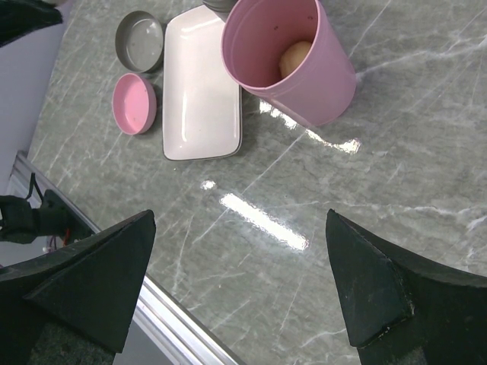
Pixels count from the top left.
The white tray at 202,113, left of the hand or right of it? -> Left, that's it.
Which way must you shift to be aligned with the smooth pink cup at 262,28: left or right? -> Right!
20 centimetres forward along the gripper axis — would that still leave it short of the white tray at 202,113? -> yep
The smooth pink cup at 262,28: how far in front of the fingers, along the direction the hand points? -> 10.5 inches forward.
